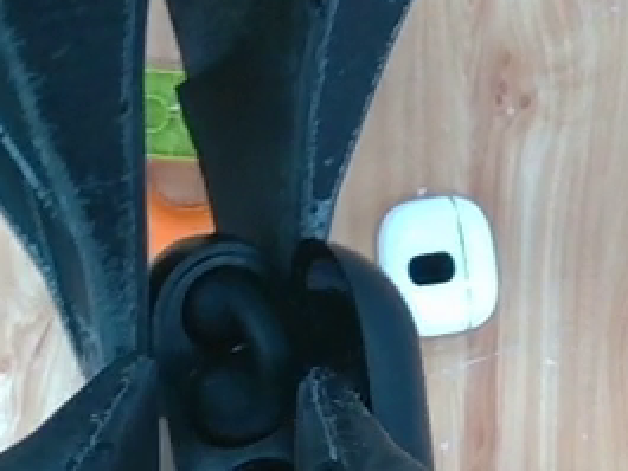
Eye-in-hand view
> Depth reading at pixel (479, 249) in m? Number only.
0.398
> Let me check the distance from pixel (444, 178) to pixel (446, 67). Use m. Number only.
0.046
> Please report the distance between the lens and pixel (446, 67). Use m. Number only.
0.421
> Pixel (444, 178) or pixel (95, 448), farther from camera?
pixel (444, 178)
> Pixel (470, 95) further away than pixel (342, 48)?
Yes
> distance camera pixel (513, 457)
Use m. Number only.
0.425
